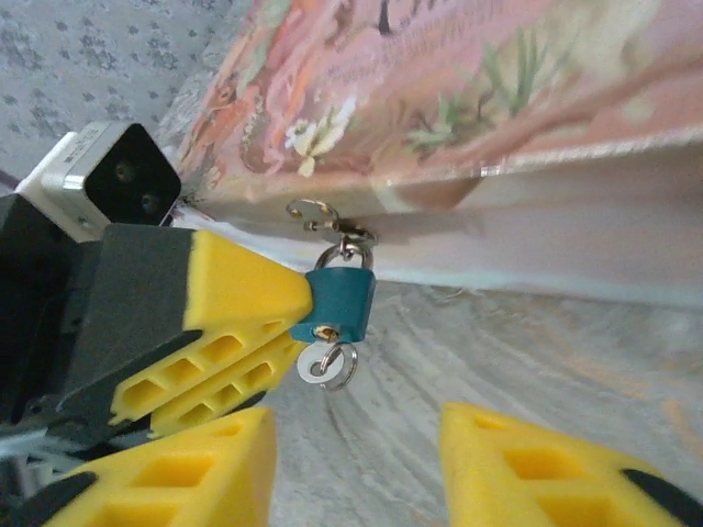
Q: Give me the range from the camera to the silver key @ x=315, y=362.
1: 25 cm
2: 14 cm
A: 2
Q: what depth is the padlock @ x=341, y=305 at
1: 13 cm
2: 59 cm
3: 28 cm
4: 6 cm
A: 1
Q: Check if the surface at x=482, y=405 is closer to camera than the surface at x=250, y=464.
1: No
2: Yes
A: 1
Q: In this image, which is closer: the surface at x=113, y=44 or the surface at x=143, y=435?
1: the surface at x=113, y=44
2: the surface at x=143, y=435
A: 2
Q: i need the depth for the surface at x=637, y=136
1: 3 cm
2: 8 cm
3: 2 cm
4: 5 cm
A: 2
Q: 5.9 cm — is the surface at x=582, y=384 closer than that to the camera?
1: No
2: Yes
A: 1
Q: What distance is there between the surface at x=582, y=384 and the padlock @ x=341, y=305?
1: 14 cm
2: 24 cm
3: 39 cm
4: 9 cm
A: 4
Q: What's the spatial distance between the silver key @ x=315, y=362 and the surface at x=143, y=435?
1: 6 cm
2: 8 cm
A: 1
